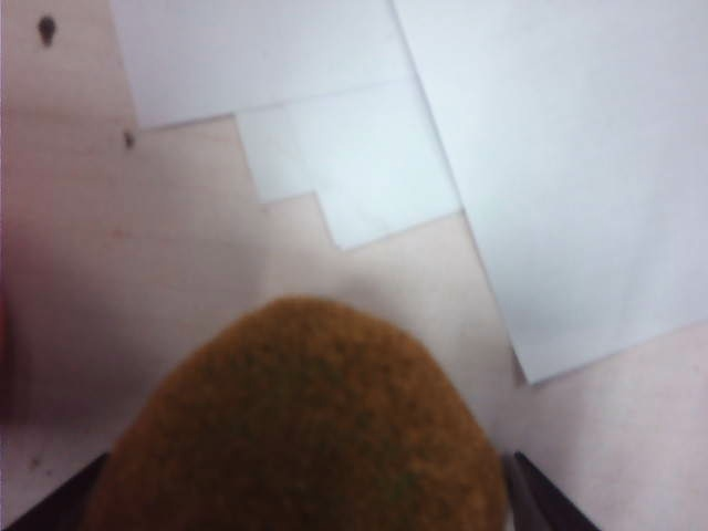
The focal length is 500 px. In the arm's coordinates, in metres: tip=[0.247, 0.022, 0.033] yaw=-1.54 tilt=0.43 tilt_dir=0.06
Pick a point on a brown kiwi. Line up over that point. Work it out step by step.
Brown kiwi: pixel (298, 420)
Spot straight below the gripper: (313, 459)
Error right in the image ≈ -0.003 m
Error up in the image ≈ 0.007 m
Image right, in the arm's axes = (cos(yaw), sin(yaw)) = (cos(-1.54), sin(-1.54)) = (0.031, -1.000)
Image up, in the arm's axes = (-sin(yaw), cos(yaw)) = (1.000, 0.031)
Move = error right * image right + error up * image up = -0.003 * (0.031, -1.000) + 0.007 * (1.000, 0.031) = (0.007, 0.003) m
New position = tip + move = (0.247, 0.022) + (0.007, 0.003) = (0.254, 0.025) m
Distance to move = sqrt(0.007^2 + 0.003^2) = 0.008 m
Lined up already (within 0.02 m)? 0.008 < 0.02, so yes
